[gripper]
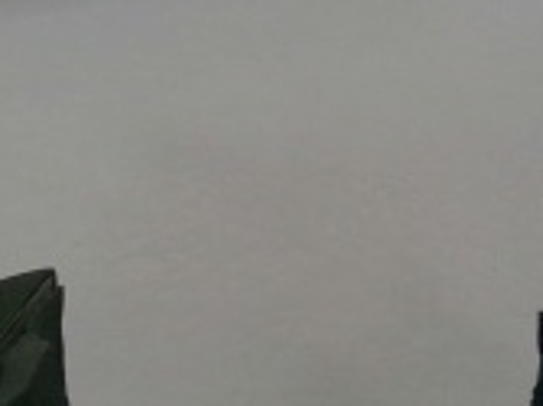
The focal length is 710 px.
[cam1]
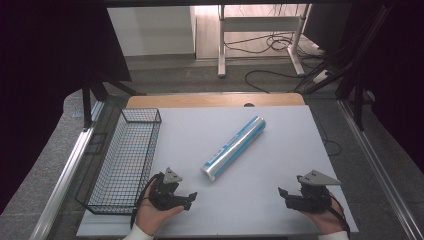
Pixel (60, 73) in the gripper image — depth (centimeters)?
21.4cm

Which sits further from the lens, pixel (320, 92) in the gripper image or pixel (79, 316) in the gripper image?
pixel (320, 92) in the gripper image

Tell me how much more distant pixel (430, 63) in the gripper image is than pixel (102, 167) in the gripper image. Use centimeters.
3.5cm

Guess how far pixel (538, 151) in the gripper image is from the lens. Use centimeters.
21.1cm

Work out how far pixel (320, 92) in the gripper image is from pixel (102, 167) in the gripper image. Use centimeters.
6.9cm

